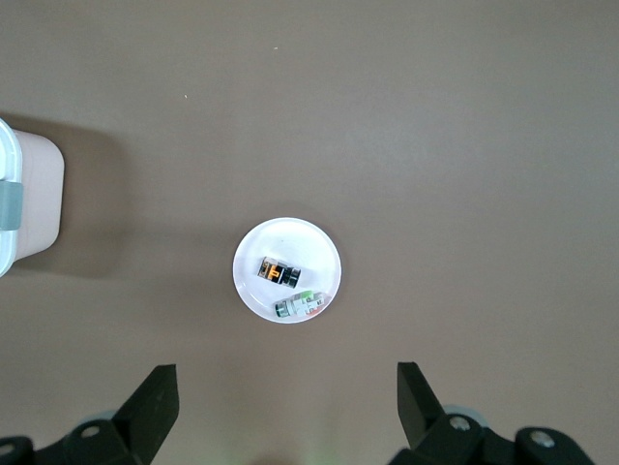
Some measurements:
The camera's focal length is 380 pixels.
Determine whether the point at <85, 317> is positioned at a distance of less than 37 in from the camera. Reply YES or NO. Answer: YES
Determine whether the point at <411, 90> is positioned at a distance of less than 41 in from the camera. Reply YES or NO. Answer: YES
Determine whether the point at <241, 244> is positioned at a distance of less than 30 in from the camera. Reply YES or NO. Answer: YES
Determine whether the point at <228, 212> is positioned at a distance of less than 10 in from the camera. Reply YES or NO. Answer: NO
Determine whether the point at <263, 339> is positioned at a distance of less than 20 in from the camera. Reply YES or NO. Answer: NO
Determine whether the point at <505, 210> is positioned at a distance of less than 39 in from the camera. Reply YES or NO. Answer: YES
